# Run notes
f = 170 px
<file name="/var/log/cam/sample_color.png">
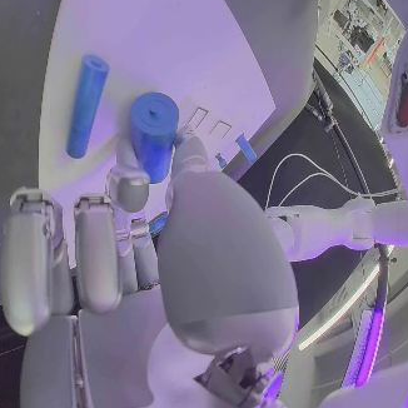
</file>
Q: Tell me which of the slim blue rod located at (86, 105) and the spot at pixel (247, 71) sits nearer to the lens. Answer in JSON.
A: {"value": "slim blue rod located at (86, 105)"}
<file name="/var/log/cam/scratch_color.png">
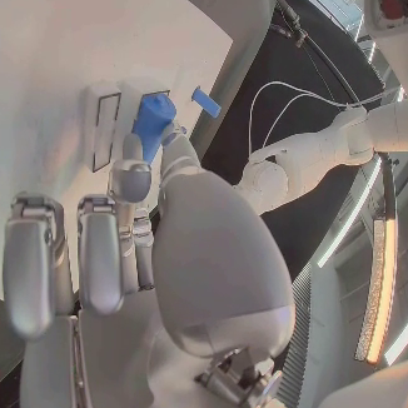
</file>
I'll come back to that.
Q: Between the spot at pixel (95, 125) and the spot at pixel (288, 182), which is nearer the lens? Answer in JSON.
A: {"value": "spot at pixel (95, 125)"}
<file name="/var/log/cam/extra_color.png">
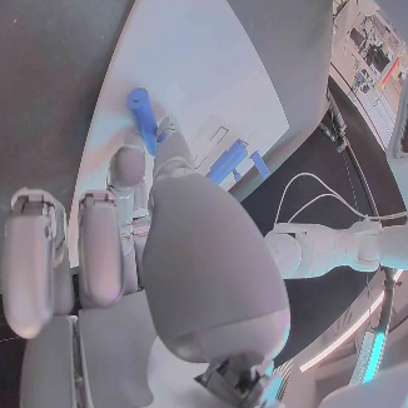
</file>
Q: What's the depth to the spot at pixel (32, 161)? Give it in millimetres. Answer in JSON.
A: {"value_mm": 73}
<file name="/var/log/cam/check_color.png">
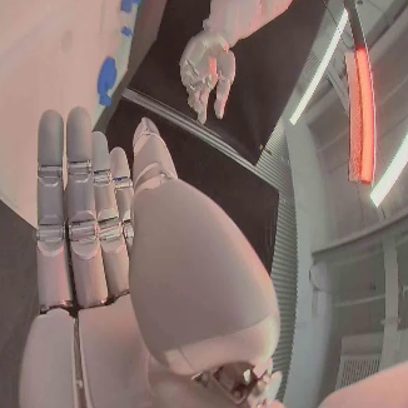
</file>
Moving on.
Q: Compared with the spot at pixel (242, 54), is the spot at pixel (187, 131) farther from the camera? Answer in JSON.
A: {"value": true}
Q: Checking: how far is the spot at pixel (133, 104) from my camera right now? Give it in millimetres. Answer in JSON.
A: {"value_mm": 865}
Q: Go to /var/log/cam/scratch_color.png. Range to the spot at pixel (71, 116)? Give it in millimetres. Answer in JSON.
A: {"value_mm": 77}
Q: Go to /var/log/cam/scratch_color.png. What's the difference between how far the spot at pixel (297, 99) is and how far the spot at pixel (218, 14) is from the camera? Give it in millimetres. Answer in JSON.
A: {"value_mm": 398}
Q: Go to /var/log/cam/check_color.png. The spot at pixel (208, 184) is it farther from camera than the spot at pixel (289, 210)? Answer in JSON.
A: {"value": false}
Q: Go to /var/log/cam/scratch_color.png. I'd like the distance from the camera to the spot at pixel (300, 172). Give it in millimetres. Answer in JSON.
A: {"value_mm": 344}
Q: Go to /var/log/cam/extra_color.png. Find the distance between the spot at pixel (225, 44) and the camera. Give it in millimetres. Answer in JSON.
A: {"value_mm": 105}
